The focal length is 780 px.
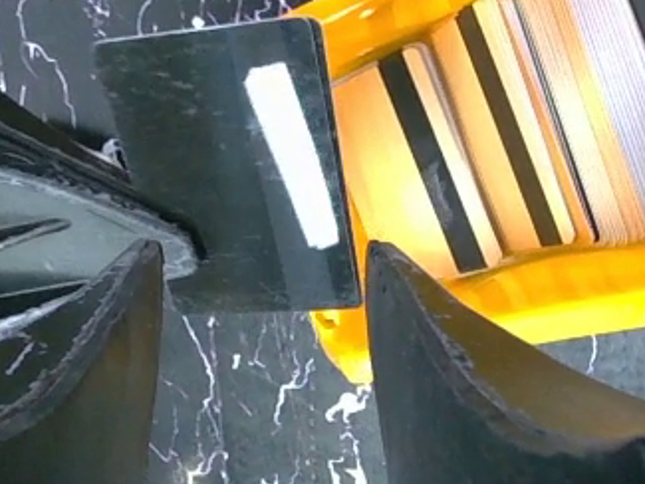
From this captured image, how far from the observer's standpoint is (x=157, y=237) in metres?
0.202

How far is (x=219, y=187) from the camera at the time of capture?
0.651 feet

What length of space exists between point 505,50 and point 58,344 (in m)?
0.198

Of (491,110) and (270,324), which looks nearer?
(491,110)

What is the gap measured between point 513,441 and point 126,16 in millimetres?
354

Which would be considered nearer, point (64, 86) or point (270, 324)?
point (270, 324)

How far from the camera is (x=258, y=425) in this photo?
39.4 cm

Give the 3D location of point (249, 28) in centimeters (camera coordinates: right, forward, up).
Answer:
(-1.7, 17.3, 4.9)

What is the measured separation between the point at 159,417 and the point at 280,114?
0.940 ft

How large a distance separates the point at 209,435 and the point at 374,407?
0.102 m

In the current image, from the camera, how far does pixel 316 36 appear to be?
0.172 metres

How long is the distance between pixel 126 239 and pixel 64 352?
0.112 m

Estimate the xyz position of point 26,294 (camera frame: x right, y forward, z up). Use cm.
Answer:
(-8.1, 21.2, -1.4)

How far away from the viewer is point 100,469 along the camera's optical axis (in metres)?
0.098

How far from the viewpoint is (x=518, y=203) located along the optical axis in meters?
0.276

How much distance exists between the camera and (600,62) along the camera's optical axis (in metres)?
0.240

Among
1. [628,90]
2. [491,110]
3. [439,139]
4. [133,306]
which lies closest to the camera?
[133,306]

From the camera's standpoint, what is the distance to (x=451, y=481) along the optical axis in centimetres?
8.7

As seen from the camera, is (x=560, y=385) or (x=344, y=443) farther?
(x=344, y=443)

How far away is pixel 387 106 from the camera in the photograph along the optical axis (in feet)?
0.982

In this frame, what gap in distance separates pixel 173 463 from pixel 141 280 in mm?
331

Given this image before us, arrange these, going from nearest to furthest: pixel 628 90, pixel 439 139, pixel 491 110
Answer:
pixel 628 90 < pixel 491 110 < pixel 439 139

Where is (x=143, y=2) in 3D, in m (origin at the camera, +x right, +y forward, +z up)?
(-0.087, 0.366, 0.117)
